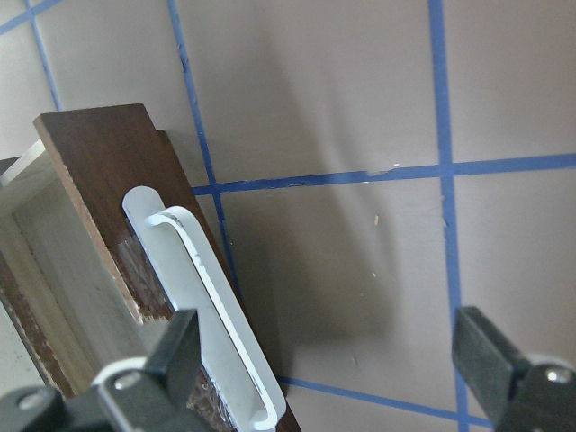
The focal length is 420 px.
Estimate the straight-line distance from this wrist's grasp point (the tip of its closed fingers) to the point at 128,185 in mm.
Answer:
182

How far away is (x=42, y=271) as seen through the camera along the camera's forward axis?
32.8 cm

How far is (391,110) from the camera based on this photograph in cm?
32.1

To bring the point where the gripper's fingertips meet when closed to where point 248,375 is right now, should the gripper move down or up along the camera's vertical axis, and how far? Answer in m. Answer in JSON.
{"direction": "down", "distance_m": 0.070}

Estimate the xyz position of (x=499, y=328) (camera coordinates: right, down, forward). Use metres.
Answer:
(0.163, 0.091, 0.335)

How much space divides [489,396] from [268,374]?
186mm

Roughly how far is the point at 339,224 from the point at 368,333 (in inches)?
4.41

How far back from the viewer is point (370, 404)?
43.3 cm

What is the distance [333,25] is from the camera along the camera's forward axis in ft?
1.057

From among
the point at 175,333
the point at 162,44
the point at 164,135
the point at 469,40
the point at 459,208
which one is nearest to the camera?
the point at 175,333

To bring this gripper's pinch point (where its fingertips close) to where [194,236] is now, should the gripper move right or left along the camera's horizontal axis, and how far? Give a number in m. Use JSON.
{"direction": "left", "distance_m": 0.073}

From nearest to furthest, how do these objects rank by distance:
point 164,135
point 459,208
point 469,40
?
point 469,40 < point 459,208 < point 164,135

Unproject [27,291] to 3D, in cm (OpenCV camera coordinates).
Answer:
(-19.9, 5.7, 31.3)

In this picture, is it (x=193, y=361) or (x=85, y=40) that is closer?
(x=193, y=361)

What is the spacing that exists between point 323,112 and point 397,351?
0.750ft

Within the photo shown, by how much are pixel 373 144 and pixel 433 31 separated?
0.300 feet

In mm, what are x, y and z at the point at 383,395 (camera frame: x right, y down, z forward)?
(89, 181, 421)

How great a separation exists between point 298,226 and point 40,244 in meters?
0.216

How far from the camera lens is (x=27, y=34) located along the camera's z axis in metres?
0.521

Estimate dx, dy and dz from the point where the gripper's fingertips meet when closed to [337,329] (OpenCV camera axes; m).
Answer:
(0.031, 0.077, 0.263)

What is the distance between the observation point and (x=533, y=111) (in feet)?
0.899

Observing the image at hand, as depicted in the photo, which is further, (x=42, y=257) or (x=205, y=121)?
(x=205, y=121)

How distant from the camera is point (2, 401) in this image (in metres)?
0.094

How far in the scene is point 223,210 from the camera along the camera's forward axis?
44.7cm

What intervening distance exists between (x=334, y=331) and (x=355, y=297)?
52 mm

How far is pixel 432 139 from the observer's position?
0.313 metres

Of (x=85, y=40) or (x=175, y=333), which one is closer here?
(x=175, y=333)
